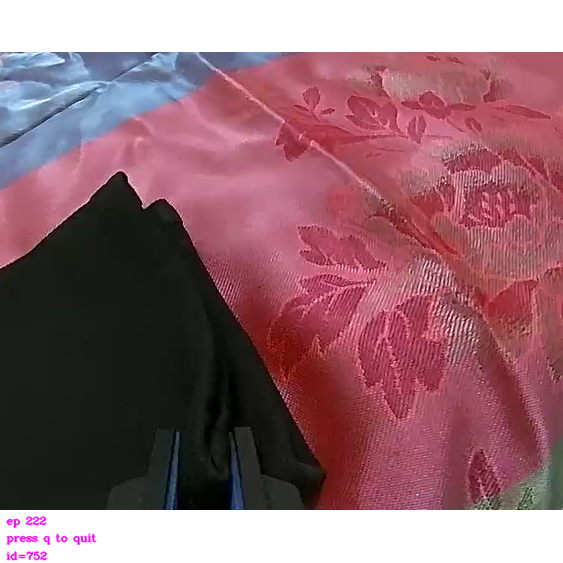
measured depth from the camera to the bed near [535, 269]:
0.137 m
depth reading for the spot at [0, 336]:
0.148 m
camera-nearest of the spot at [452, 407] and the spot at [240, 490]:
the spot at [240, 490]
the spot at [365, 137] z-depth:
0.192 m
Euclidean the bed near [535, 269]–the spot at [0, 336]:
0.187 m
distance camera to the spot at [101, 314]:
0.144 m
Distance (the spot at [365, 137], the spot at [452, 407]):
0.120 m
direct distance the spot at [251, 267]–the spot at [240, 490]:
0.085 m
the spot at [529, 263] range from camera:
0.139 m
